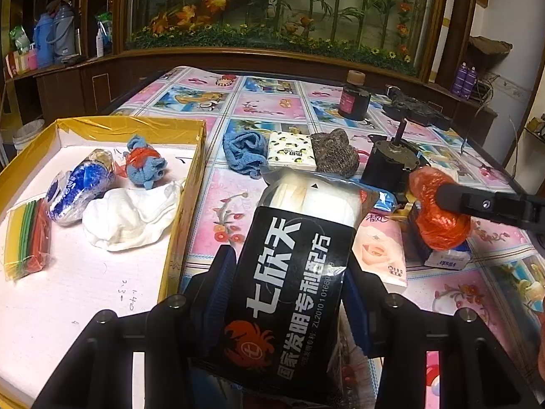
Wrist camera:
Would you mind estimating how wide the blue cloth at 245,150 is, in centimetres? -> approximately 4.5 cm
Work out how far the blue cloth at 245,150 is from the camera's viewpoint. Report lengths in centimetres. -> approximately 27.7 cm
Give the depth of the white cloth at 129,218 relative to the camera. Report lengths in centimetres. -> approximately 17.5 cm
